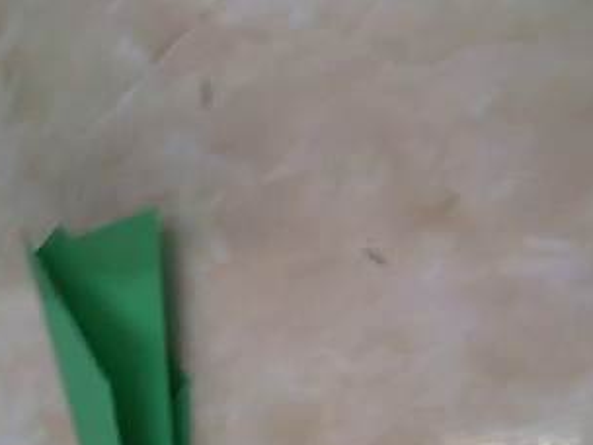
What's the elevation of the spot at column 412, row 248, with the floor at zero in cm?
It's 0.0 cm up.
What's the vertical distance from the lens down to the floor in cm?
The camera is at 20.1 cm.
